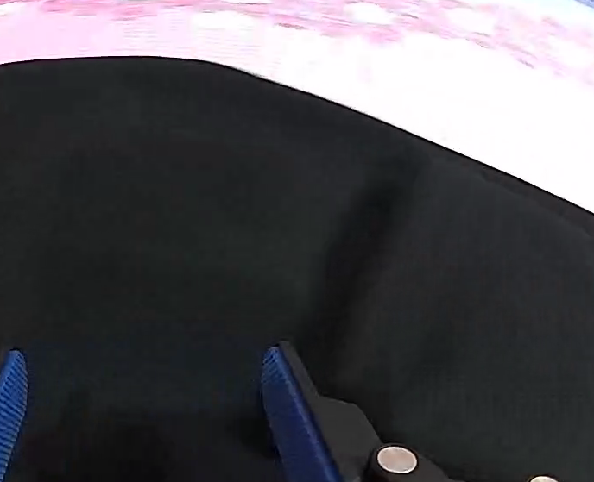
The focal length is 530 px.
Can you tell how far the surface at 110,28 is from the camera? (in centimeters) About 29.4 cm
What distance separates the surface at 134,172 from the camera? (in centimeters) About 19.2 cm
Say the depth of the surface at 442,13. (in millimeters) About 364 mm
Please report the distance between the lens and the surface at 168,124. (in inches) About 8.4 in
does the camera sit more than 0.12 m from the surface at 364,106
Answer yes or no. Yes
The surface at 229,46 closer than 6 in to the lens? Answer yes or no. No
